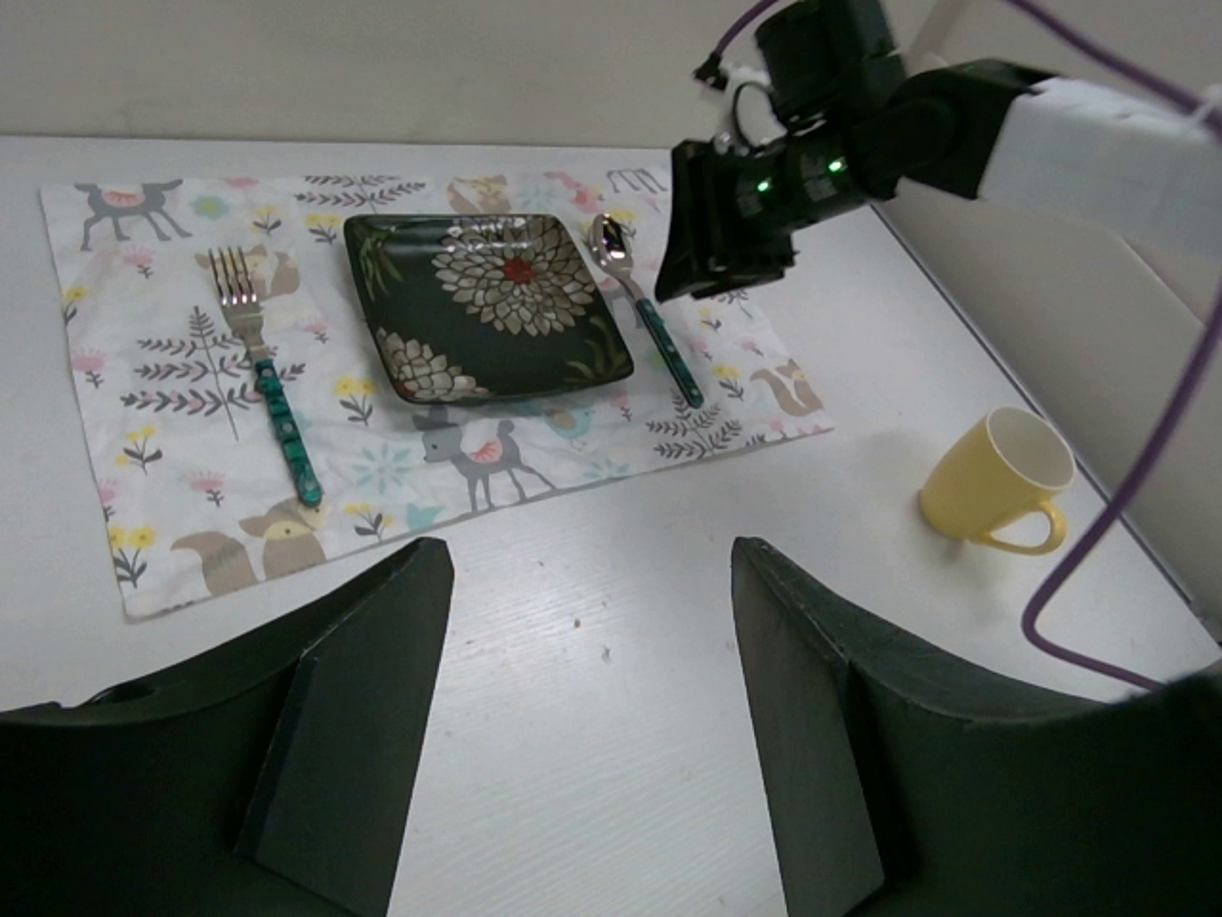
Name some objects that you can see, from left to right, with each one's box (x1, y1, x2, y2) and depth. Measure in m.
- white animal print placemat: [42, 170, 831, 617]; 0.445 m
- fork with green handle: [208, 248, 323, 508]; 0.529 m
- black floral square plate: [344, 214, 634, 405]; 0.590 m
- spoon with green handle: [588, 214, 705, 409]; 0.680 m
- yellow mug: [920, 407, 1075, 554]; 0.594 m

